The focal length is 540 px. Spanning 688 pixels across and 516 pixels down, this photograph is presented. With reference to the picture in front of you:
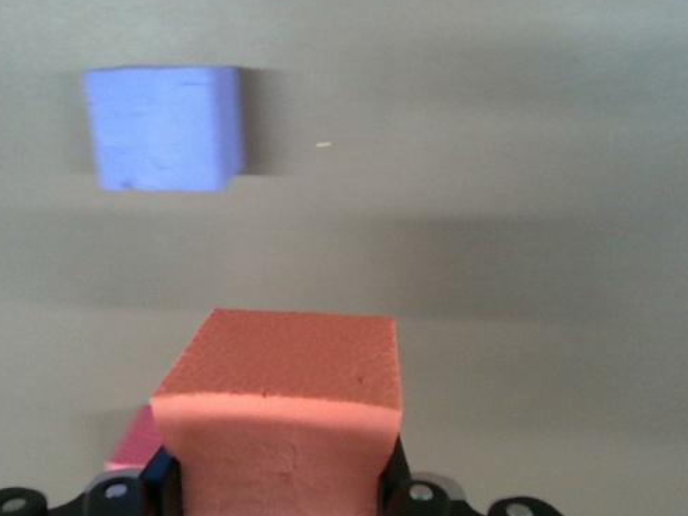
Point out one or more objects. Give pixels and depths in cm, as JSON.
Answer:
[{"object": "purple cube", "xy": [165, 129], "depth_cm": 25.2}, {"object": "pinkish-red cube", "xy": [136, 446], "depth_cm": 34.7}, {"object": "orange block", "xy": [283, 427], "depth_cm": 12.9}]

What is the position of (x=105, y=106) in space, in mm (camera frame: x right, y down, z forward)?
(-112, -71, 248)

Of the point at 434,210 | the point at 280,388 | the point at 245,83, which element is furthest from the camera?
the point at 434,210

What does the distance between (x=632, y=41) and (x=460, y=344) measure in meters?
0.199

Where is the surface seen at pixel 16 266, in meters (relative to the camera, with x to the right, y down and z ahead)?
(-0.215, 0.005, 0.343)

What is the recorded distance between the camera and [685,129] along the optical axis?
12.08 inches

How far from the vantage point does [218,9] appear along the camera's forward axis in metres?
0.286

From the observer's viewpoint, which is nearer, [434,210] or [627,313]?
[434,210]

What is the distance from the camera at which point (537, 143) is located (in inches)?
12.23

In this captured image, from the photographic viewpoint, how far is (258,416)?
128mm

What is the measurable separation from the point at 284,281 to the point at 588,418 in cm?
22.9

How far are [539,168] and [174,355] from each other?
262mm

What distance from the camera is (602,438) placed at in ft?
1.260

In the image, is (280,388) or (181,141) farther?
(181,141)

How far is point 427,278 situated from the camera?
0.342 m

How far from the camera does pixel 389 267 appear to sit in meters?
0.340

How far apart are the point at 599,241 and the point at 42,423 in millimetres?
403

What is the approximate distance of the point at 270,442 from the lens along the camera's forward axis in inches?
5.12
